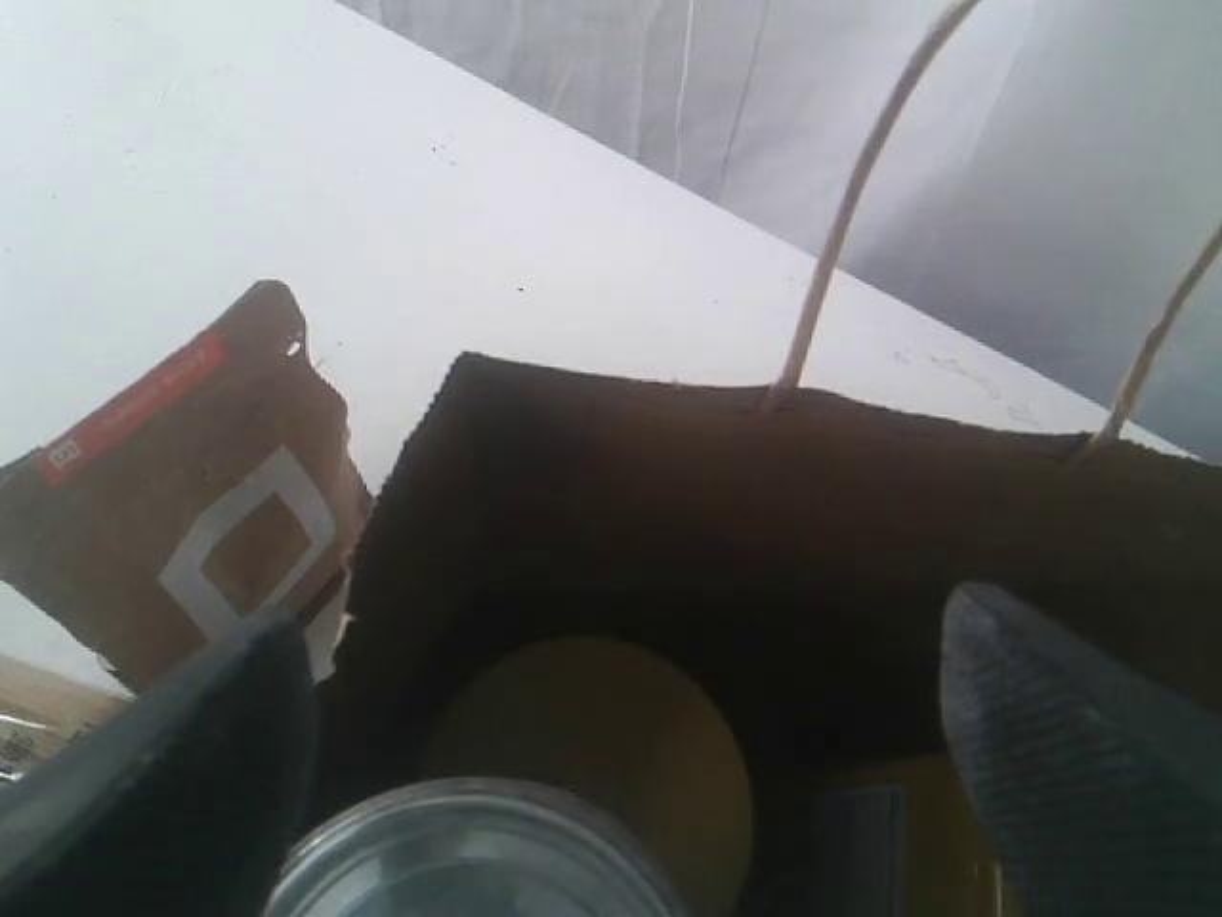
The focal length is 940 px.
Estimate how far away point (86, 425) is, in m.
0.287
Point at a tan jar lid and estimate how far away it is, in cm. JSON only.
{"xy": [594, 747], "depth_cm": 25.8}
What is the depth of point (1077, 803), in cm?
8.7
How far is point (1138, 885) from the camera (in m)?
0.078
